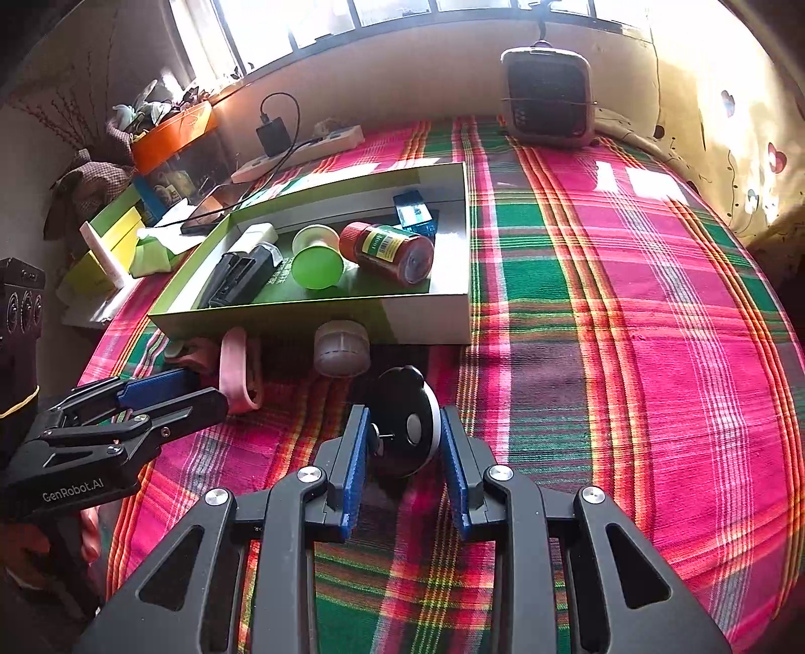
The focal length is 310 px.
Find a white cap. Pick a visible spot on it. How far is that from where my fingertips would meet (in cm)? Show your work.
Where the fingertips would meet: pixel (403, 423), depth ≈ 12.9 cm
White cap: pixel (342, 347), depth ≈ 14.0 cm
Forward = object depth − fingertip depth = 14.0 − 12.9 = 1.1 cm
Right of the fingertips ≈ -2.7 cm
Down from the fingertips ≈ -3.2 cm
Straight-line distance = √(forward² + right² + down²) = √(1.1² + (-2.7)² + (-3.2)²) = 4.3 cm
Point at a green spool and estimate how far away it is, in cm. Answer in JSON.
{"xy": [317, 259], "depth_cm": 18.5}
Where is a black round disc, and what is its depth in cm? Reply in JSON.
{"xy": [405, 423], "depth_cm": 10.8}
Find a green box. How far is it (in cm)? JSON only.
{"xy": [282, 315], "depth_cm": 15.3}
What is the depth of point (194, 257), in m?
0.235
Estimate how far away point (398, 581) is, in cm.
9.1
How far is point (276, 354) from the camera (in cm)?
17.6
